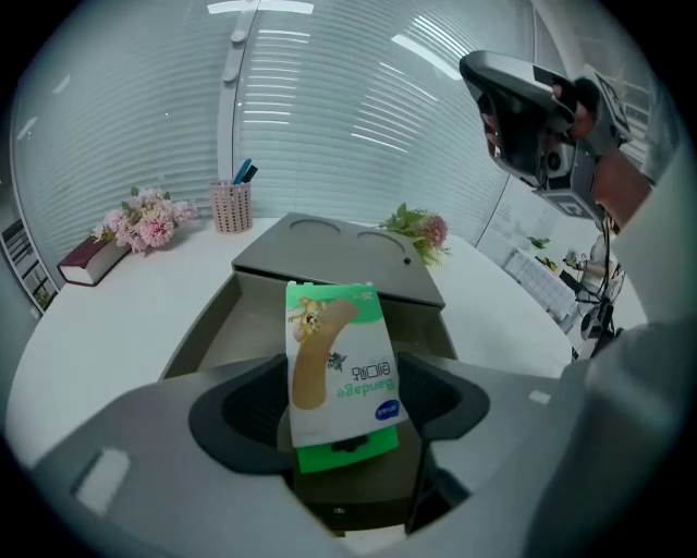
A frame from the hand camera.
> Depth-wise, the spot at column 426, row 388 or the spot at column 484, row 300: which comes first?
The spot at column 426, row 388
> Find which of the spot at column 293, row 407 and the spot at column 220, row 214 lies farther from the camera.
The spot at column 220, row 214
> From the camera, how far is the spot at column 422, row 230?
Approximately 326 millimetres
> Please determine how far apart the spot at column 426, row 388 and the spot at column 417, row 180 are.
Approximately 590 millimetres
